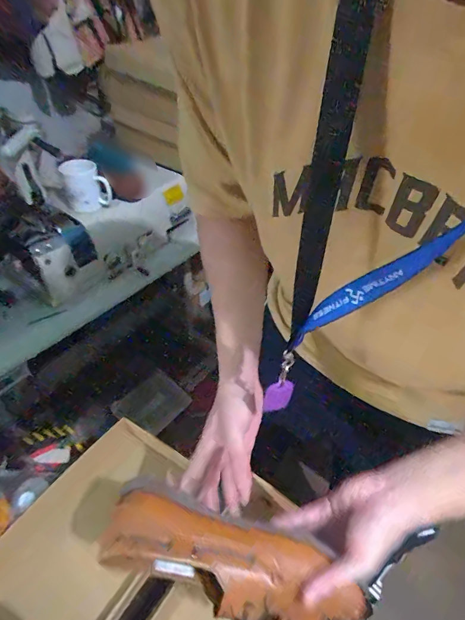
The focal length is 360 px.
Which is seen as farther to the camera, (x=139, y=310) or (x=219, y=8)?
(x=139, y=310)

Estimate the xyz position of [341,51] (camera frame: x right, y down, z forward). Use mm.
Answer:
(57, -136, 189)

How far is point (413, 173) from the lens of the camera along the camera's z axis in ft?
0.73

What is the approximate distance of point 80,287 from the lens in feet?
2.59

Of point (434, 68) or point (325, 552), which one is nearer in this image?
point (434, 68)

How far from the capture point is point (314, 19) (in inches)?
8.05

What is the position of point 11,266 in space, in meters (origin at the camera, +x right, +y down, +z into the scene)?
(-0.483, -0.094, 0.784)

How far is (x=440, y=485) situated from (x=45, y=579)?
0.58m

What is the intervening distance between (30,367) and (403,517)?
701 millimetres

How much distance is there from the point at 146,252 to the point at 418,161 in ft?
2.58

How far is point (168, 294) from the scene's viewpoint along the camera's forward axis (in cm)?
107.0

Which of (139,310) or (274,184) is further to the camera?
(139,310)

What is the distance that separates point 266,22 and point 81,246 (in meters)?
0.67

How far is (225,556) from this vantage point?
0.35m

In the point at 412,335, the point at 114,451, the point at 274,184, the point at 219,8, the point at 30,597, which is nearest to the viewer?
the point at 219,8

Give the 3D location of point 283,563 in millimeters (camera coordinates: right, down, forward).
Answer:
(51, 251, 357)

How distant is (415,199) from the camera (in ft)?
0.76

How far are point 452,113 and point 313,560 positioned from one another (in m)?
0.39

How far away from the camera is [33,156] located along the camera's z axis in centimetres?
72.2

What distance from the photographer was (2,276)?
30.63 inches

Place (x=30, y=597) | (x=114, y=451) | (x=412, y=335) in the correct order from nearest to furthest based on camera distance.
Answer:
(x=412, y=335) < (x=30, y=597) < (x=114, y=451)

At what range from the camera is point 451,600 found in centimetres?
102.0

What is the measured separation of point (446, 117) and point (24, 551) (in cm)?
73.6
